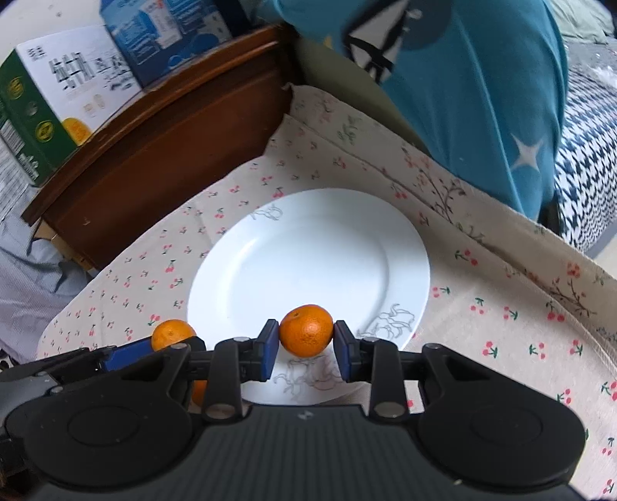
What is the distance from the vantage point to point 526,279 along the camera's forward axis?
14.6 centimetres

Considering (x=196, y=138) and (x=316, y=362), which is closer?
(x=316, y=362)

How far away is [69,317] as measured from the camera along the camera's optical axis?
1.111ft

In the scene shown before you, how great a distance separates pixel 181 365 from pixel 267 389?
0.384 feet

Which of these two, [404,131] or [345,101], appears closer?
[404,131]

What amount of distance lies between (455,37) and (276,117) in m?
0.311

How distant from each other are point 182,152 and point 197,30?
0.273m

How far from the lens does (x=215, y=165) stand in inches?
15.24

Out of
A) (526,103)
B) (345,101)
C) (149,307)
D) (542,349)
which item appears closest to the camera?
(526,103)

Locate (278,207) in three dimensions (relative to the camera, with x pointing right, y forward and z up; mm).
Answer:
(-27, 293, 52)

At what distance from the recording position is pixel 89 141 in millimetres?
272

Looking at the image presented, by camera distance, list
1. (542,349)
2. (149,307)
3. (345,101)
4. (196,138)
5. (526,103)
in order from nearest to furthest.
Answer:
1. (526,103)
2. (542,349)
3. (345,101)
4. (149,307)
5. (196,138)

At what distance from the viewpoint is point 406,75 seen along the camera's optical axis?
0.454ft

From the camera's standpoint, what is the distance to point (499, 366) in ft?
0.477

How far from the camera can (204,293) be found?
255 millimetres

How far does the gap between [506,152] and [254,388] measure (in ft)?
0.689

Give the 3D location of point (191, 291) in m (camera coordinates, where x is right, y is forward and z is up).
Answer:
(-0.107, 0.257, -0.031)

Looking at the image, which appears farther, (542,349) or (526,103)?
(542,349)

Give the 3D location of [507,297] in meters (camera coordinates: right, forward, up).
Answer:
(0.142, 0.164, -0.027)

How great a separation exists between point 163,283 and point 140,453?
0.296 m

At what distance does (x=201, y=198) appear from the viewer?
0.368 m

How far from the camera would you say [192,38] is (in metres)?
0.389

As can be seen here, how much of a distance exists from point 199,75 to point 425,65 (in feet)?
0.899
